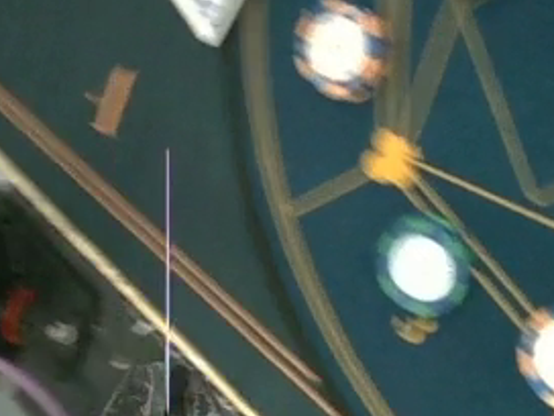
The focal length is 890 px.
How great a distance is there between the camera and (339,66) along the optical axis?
407 mm

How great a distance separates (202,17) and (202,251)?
12.5 cm

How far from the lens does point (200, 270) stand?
19.15 inches

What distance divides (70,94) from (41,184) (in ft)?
0.217

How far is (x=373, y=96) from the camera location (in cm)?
41.1

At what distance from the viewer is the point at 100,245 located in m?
0.543

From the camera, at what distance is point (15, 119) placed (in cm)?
60.4

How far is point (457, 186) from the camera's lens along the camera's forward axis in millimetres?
383

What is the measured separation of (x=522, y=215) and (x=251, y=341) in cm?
16.2

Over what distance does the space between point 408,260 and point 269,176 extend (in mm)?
94

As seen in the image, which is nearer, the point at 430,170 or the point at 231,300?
the point at 430,170

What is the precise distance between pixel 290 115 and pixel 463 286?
0.408 feet

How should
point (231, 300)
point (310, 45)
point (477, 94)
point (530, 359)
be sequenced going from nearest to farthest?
point (530, 359) < point (477, 94) < point (310, 45) < point (231, 300)

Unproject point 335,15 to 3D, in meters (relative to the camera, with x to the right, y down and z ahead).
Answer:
(0.024, -0.085, 0.408)

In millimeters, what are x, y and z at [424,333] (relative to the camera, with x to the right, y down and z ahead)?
(63, 55, 393)

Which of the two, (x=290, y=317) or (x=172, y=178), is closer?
(x=290, y=317)

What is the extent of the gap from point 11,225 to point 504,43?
0.365m

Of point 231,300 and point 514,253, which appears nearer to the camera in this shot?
point 514,253

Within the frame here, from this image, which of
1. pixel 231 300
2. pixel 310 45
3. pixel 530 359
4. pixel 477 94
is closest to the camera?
pixel 530 359

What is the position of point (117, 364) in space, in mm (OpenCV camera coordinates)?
(-99, 96, 531)

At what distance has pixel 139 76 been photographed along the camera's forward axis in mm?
518

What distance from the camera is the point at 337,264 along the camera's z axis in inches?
16.66

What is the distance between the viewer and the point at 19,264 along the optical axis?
0.592 m
